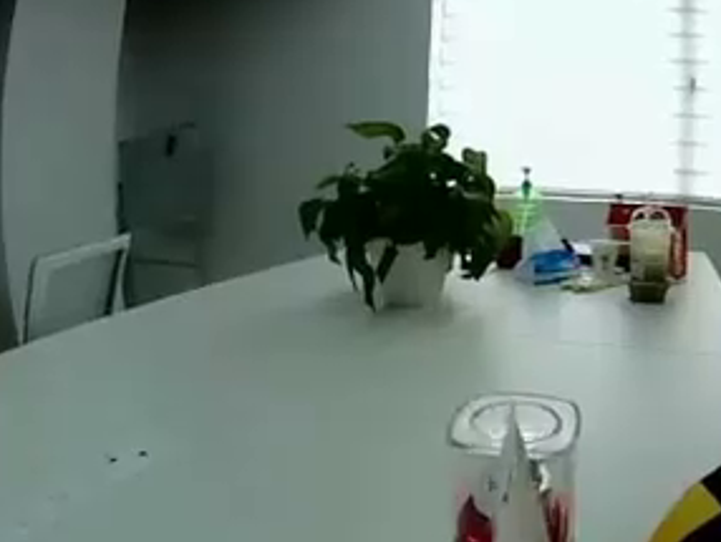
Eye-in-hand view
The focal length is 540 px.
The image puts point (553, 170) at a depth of 2.29 metres.
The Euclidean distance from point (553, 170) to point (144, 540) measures 2.30 metres.
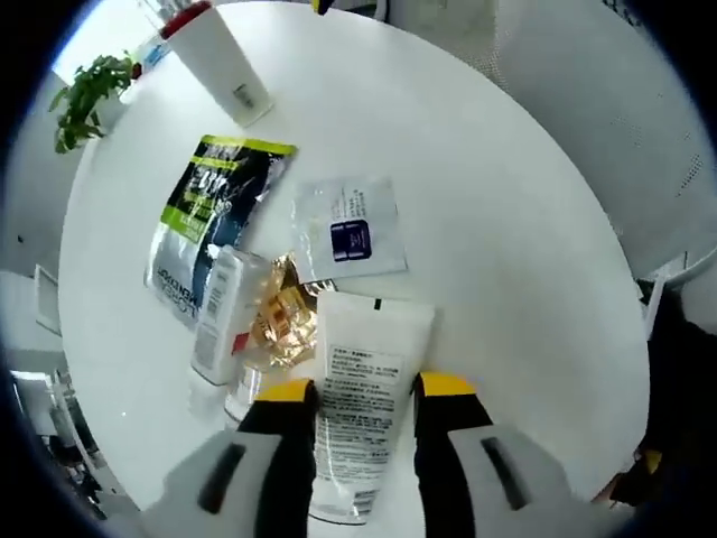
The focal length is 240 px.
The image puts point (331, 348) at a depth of 0.11 metres.
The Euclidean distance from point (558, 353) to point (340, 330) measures 0.14 metres.
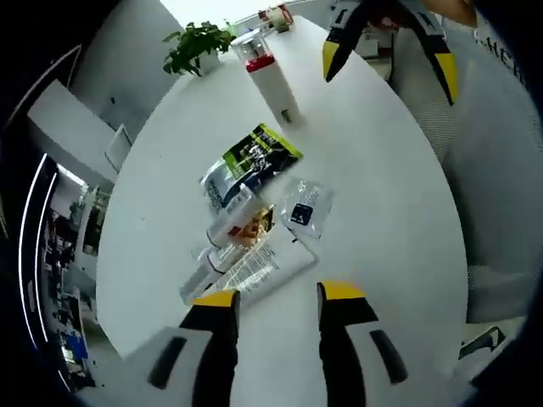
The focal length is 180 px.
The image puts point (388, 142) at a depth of 0.20 metres.
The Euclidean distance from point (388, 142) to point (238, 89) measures 0.42 metres.
